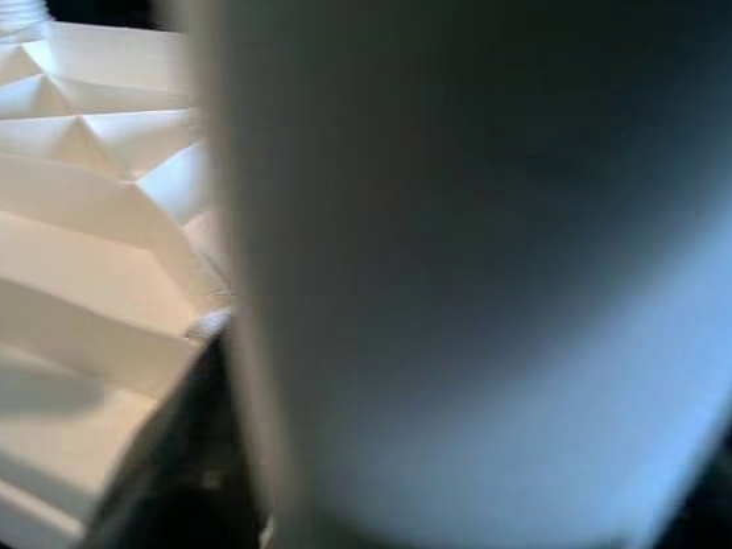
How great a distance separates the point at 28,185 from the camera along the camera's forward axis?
192 millimetres

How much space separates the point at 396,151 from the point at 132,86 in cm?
31.3

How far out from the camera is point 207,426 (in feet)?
0.204

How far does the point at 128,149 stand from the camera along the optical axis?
232 mm

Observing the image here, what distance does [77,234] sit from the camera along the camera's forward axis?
0.181 m

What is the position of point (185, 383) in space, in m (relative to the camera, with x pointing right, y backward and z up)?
(-0.023, -0.066, -0.014)

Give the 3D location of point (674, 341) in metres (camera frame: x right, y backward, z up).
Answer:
(0.029, -0.050, -0.006)

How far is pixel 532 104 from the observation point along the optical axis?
1.59 inches

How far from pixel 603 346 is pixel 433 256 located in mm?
18

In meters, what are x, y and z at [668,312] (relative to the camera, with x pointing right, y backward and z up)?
(0.027, -0.048, -0.003)

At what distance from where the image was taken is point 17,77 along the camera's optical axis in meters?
0.322

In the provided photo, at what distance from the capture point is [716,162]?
0.044 m

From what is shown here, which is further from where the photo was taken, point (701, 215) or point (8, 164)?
point (8, 164)

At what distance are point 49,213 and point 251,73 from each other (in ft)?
0.584

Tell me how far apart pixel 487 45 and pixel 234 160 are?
0.025 metres

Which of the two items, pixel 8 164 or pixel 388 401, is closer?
pixel 388 401

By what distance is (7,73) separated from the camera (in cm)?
32.5

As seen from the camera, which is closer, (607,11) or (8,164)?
(607,11)

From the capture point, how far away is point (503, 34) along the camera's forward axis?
0.038 m

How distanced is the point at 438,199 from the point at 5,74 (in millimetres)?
380
